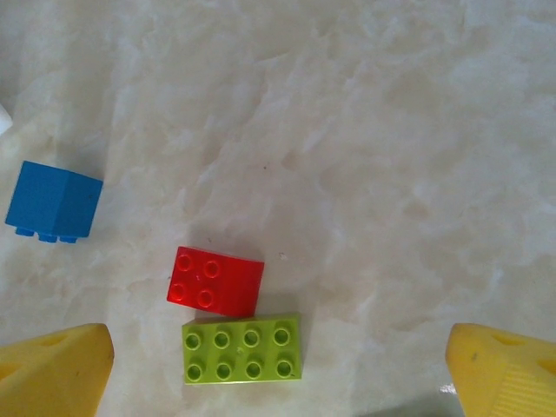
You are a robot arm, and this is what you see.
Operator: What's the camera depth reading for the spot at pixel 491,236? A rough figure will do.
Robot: 19 cm
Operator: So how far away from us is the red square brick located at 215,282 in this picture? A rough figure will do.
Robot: 19 cm
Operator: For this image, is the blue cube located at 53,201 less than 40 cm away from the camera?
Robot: yes
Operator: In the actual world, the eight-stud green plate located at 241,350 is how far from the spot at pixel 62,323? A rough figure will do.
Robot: 12 cm
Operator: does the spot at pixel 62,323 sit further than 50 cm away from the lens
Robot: no
